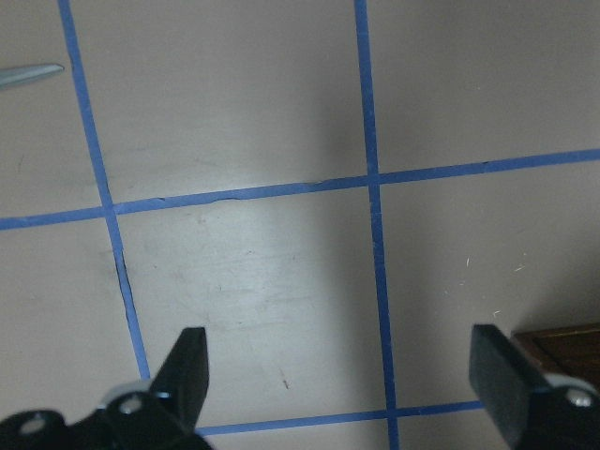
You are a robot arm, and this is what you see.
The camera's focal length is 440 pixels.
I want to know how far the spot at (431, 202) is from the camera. around 0.393 m
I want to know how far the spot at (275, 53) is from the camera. around 0.365 m
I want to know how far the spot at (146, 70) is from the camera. around 0.369 m
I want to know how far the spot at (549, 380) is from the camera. around 0.110 m
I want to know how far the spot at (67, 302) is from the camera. around 0.418 m
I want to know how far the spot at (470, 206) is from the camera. around 0.393 m
